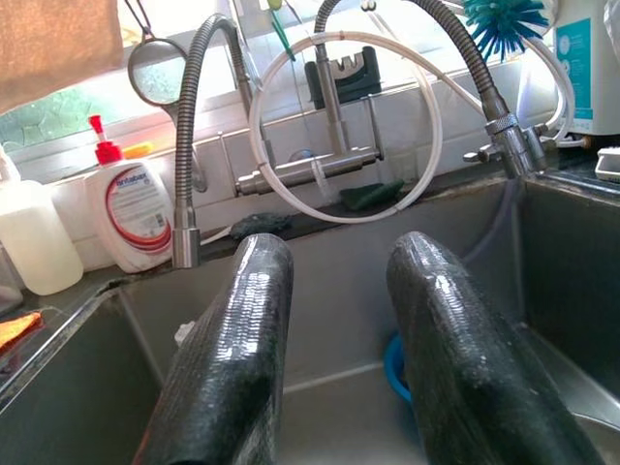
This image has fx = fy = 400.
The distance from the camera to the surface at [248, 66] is 42.5 cm.
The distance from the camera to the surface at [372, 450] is 40.3 cm.
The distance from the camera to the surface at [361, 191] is 49.0 cm.
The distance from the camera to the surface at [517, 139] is 30.9 cm.
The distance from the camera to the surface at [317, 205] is 49.4 cm.
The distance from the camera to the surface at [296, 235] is 46.2 cm.
